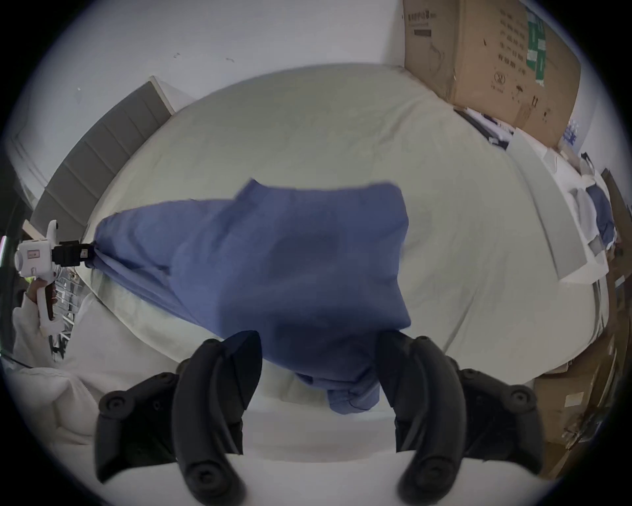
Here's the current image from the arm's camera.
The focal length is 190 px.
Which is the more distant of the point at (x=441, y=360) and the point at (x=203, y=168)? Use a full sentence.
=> Of the point at (x=441, y=360) and the point at (x=203, y=168), the one farther from the camera is the point at (x=203, y=168).
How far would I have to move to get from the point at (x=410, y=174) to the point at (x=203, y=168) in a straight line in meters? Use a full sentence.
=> A straight line from the point at (x=410, y=174) to the point at (x=203, y=168) would be 0.331 m long.
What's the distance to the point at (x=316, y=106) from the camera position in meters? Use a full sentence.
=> The range from the camera to the point at (x=316, y=106) is 0.317 m.
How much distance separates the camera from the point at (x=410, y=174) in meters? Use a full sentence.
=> As far as I can tell, the point at (x=410, y=174) is 0.200 m from the camera.
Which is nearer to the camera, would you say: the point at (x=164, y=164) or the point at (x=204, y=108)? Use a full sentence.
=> Of the point at (x=204, y=108) and the point at (x=164, y=164), the one nearer the lens is the point at (x=164, y=164).
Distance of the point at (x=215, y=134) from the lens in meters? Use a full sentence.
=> Measured from the camera, the point at (x=215, y=134) is 0.337 m away.
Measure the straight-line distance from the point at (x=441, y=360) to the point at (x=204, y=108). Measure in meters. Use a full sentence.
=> From the point at (x=441, y=360) to the point at (x=204, y=108) it is 0.950 m.
